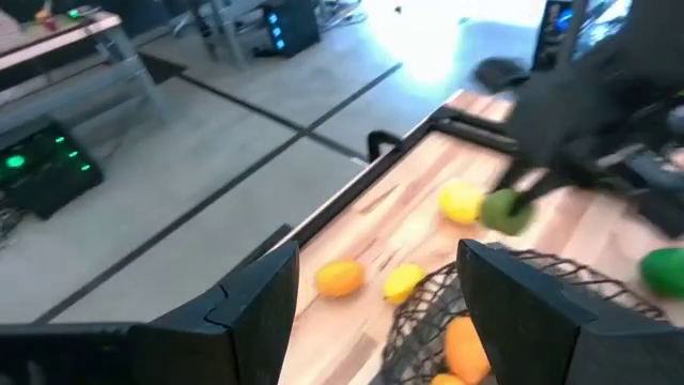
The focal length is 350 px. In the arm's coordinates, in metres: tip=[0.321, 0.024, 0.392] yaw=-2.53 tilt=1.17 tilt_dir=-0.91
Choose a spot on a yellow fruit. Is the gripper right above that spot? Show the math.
Yellow fruit: at (338, 279)
Going straight down, the gripper lands: below the image
Offset right in the image ≈ -0.068 m
Offset up in the image ≈ 0.232 m
Image right, in the arm's axes = (cos(yaw), sin(yaw)) = (cos(-2.53), sin(-2.53)) = (-0.819, -0.574)
Image up, in the arm's axes = (-sin(yaw), cos(yaw)) = (0.574, -0.819)
Move = offset right × image right + offset up × image up = -0.068 × (-0.819, -0.574) + 0.232 × (0.574, -0.819) = (0.189, -0.151) m
Goal = tip + move = (0.321, 0.024) + (0.189, -0.151) = (0.510, -0.127) m
Length of the move = √(0.189² + (-0.151)²) = 0.242 m
Lined up (within 0.02 m)? 0.242 ≥ 0.02, so no
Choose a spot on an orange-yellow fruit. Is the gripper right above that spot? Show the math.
Orange-yellow fruit: at (464, 351)
Going straight down, the gripper lands: below the image
Offset right in the image ≈ 0.090 m
Offset up in the image ≈ 0.108 m
Image right, in the arm's axes = (cos(yaw), sin(yaw)) = (cos(-2.53), sin(-2.53)) = (-0.819, -0.574)
Image up, in the arm's axes = (-sin(yaw), cos(yaw)) = (0.574, -0.819)
Move = offset right × image right + offset up × image up = 0.090 × (-0.819, -0.574) + 0.108 × (0.574, -0.819) = (-0.012, -0.140) m
Goal = tip + move = (0.321, 0.024) + (-0.012, -0.140) = (0.309, -0.116) m
Length of the move = √((-0.012)² + (-0.140)²) = 0.141 m
Lined up (within 0.02 m)? 0.141 ≥ 0.02, so no
